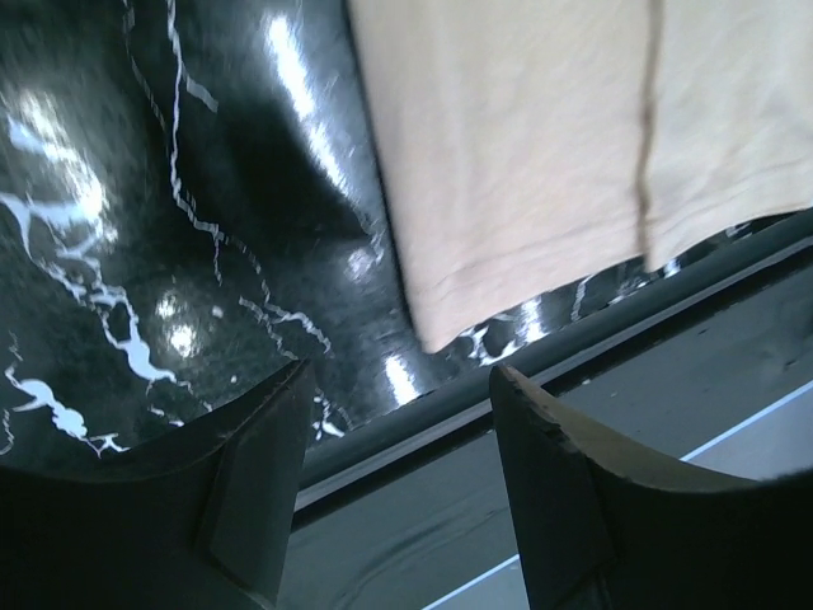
- How far would the fingers have to move in a straight line to touch the tan fabric located at (506, 102)? [inches]
- 4.1 in
